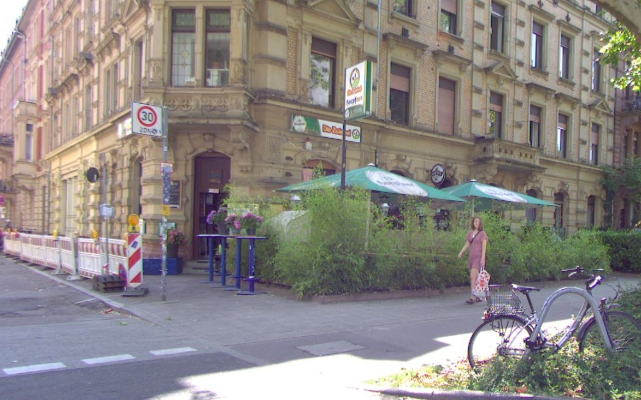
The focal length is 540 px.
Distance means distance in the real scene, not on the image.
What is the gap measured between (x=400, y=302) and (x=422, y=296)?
46.1 inches

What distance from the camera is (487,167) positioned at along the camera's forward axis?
21.1 m

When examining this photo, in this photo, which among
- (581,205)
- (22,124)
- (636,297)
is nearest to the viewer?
(636,297)

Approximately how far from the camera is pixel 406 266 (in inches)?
468

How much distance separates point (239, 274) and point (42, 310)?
14.6 ft

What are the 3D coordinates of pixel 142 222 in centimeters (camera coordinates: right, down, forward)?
(-546, 72, 1766)

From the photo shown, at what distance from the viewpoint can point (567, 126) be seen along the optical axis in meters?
26.3

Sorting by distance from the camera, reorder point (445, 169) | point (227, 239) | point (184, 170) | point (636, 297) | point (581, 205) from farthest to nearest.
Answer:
1. point (581, 205)
2. point (445, 169)
3. point (184, 170)
4. point (227, 239)
5. point (636, 297)

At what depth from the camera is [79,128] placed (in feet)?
87.0

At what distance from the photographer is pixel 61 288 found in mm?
13563

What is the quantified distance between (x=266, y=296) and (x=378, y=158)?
9.01m

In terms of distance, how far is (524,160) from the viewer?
22.1m

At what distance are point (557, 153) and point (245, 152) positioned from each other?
16285 millimetres

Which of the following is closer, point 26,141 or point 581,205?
point 581,205

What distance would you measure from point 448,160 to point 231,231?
11.3 meters

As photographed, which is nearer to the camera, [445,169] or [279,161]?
[279,161]

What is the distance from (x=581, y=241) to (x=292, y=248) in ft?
31.6

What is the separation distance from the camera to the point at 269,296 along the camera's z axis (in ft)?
36.8

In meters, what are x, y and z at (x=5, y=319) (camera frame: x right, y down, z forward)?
(-4.85, 1.81, 8.94)

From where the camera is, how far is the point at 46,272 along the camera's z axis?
58.5ft

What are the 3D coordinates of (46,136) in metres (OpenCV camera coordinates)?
(-15.43, -3.41, 33.28)

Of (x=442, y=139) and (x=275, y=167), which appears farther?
(x=442, y=139)

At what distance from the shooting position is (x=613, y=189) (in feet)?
92.2
